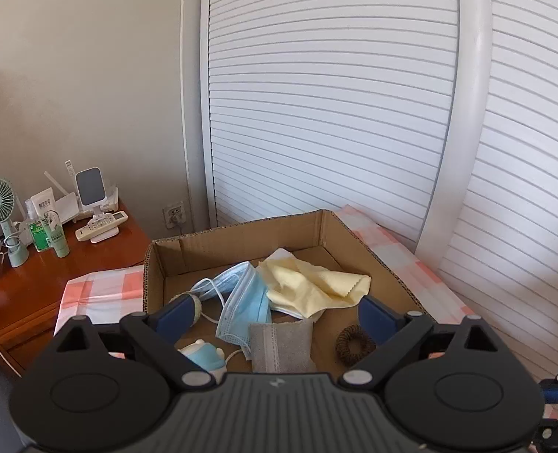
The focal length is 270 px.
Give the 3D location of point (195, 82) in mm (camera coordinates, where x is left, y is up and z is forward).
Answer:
(272, 471, 778)

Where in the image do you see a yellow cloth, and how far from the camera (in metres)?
(309, 284), 0.291 metres

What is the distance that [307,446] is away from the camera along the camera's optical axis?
0.039m

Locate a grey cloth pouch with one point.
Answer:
(280, 346)

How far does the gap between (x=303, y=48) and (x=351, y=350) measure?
54.9cm

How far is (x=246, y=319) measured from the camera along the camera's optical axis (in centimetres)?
27.3

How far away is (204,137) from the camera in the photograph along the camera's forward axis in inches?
34.10

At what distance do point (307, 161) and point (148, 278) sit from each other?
43.9cm

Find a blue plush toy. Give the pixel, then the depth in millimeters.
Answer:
(206,356), 204 millimeters

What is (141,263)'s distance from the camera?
475 millimetres

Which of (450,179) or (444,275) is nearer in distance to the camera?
(450,179)

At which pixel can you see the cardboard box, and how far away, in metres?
[243,232], 0.361 metres

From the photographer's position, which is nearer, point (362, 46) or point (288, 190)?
point (362, 46)

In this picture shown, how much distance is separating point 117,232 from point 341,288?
50.4cm

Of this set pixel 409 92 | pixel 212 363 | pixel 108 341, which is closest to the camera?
pixel 108 341

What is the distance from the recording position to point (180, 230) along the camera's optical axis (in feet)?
3.297

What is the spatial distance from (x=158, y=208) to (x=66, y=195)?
35.8cm

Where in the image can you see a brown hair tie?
(354, 345)

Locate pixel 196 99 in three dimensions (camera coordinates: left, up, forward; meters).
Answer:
(0.272, 0.421, 0.809)

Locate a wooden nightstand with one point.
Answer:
(41,277)

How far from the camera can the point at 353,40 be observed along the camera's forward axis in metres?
0.401

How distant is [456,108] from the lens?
0.299 metres

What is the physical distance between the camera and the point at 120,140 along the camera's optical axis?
0.711 metres
